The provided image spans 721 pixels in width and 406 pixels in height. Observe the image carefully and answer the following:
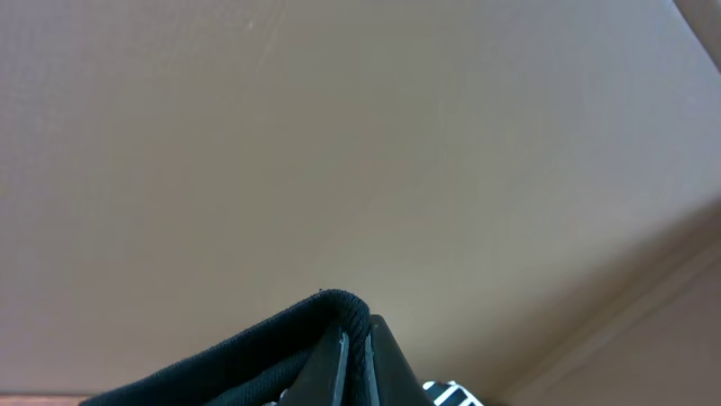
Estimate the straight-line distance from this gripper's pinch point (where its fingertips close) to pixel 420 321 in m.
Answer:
0.533

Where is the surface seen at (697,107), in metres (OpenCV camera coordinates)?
(0.477, -0.136, 0.513)

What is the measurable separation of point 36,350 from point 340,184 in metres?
0.382

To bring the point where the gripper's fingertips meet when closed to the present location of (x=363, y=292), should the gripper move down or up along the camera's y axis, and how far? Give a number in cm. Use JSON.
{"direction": "down", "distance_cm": 9.1}

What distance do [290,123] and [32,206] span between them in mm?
239

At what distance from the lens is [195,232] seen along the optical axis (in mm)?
384

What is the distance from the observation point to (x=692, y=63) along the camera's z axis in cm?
46.4

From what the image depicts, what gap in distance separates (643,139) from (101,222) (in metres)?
0.682

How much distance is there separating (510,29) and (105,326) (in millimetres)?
541

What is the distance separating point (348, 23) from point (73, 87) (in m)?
0.222

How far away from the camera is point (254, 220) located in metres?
0.396

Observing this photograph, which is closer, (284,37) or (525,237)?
(284,37)

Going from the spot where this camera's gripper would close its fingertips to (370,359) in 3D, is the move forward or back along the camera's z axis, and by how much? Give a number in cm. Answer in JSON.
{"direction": "back", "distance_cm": 2.4}

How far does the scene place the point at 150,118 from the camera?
30.6 cm

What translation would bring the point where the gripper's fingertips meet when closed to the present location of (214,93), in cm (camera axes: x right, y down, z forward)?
(-12.4, -12.8, 21.5)

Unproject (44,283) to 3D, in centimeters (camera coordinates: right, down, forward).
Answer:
(-31.6, 8.0, 36.1)

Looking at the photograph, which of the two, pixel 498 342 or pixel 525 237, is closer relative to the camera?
pixel 525 237

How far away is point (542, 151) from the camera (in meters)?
0.467

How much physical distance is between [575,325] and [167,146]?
2.736 feet

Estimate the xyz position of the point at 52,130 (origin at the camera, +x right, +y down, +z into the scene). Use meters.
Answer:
(-0.248, -0.059, 0.290)

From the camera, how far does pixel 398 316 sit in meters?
0.569

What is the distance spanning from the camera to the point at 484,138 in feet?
1.399

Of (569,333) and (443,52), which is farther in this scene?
(569,333)

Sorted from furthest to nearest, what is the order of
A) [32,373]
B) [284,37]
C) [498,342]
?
[498,342] → [32,373] → [284,37]

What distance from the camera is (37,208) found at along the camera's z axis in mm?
322

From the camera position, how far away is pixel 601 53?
410mm

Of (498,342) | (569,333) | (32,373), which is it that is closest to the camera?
(32,373)
